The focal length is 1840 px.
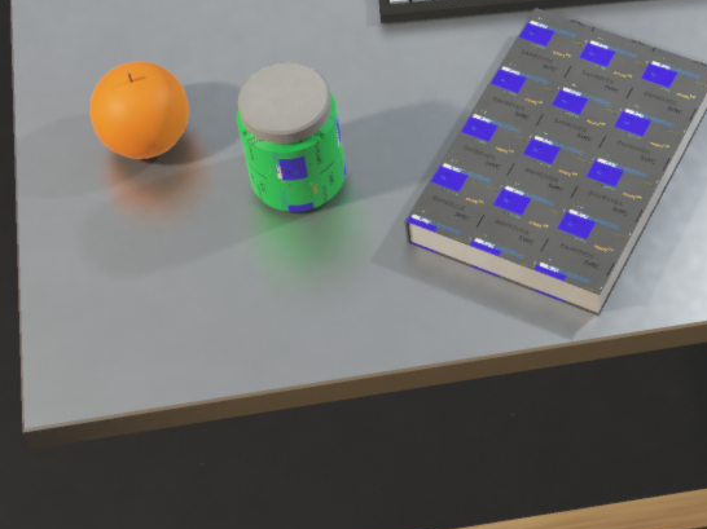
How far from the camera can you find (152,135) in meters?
1.460

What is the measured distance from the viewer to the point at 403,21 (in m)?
1.567

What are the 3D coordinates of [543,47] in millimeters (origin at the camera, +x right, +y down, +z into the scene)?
(154, -177, 1498)

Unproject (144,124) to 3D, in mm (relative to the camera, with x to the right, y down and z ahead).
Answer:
(-165, -110, 1455)

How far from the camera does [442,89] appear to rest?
1521 millimetres

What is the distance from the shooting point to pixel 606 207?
55.24 inches

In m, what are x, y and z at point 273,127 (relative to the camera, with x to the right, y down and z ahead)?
(-0.060, -0.103, 1.382)

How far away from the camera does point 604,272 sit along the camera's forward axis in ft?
4.496

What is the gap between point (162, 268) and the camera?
144.5 centimetres

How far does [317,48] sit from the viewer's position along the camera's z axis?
155.8 centimetres

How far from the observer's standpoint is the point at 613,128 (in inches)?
56.88

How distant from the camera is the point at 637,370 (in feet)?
7.639
